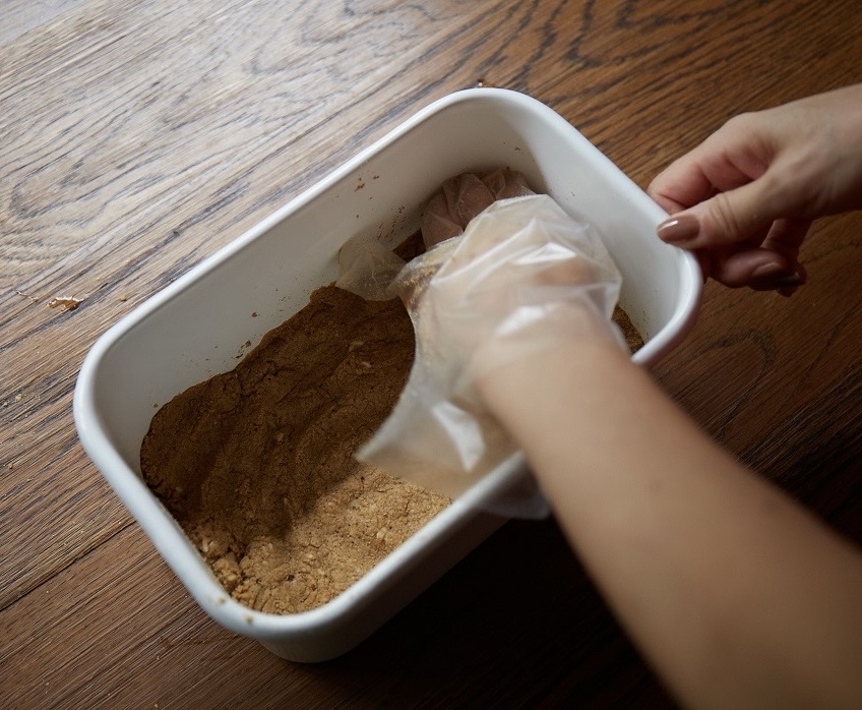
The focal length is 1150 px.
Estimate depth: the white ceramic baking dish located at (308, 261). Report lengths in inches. 19.6 in
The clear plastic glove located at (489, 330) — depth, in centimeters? 42.6 cm
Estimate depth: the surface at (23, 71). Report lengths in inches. 24.0 in
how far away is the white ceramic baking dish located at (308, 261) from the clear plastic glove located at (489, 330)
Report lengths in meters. 0.108 m
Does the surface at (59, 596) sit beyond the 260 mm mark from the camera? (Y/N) Y
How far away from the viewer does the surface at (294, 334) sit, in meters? 0.508 m
